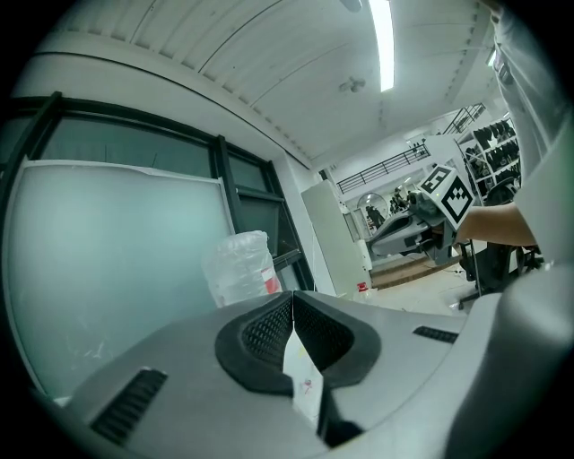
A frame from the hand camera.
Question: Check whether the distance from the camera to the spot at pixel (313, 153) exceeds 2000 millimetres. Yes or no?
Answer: Yes

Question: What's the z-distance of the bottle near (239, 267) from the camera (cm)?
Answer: 43.7

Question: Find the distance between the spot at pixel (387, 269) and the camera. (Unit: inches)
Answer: 83.6

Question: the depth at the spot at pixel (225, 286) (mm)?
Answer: 414

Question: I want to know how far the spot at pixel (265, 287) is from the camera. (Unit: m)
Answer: 0.459

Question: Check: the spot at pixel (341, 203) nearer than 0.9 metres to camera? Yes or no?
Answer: No

